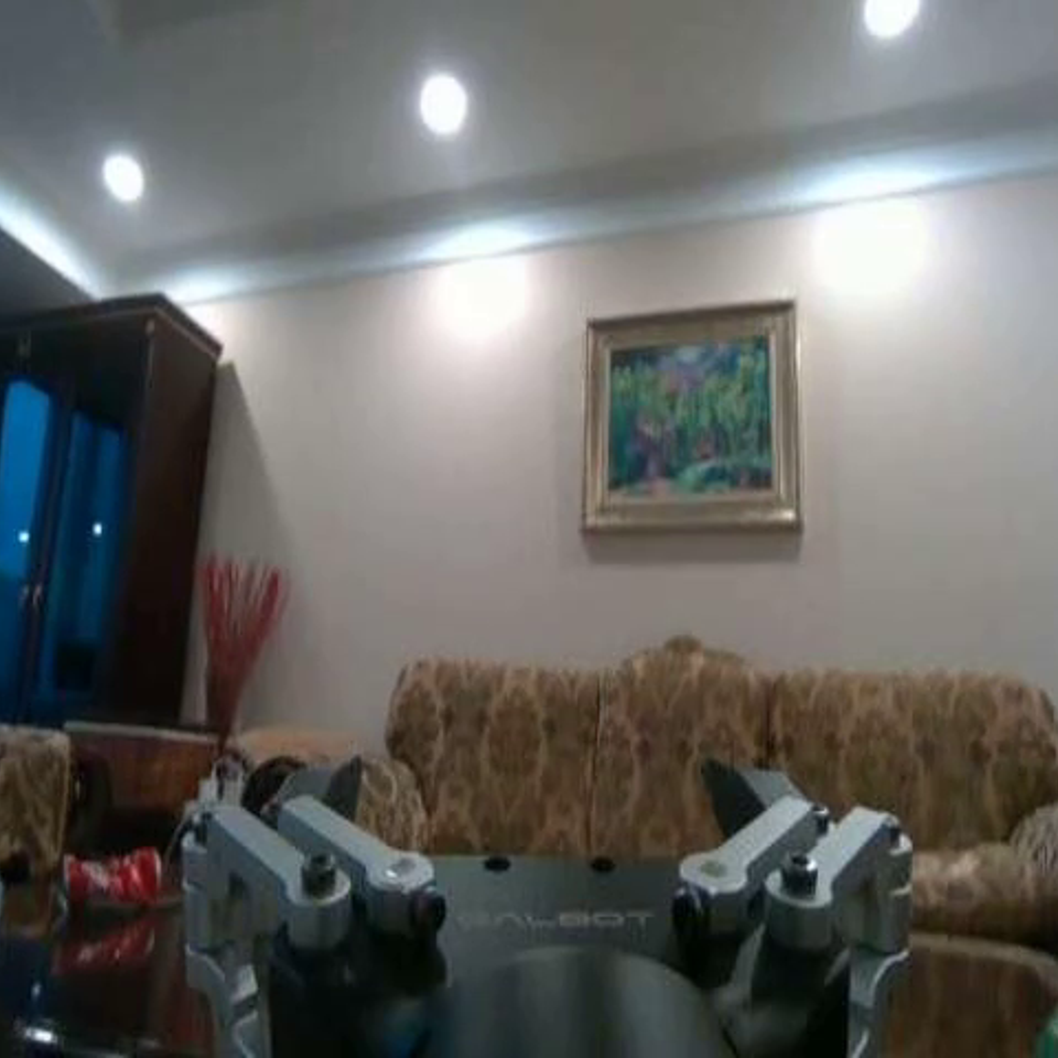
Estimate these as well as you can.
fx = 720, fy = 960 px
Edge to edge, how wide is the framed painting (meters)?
about 0.75m
